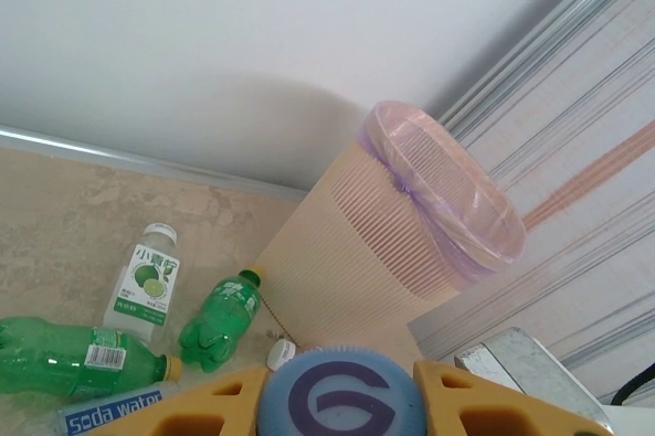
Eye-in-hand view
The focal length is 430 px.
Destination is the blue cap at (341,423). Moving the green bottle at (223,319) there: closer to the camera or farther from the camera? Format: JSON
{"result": "closer"}

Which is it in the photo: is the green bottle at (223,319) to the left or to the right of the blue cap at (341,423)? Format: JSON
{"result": "left"}

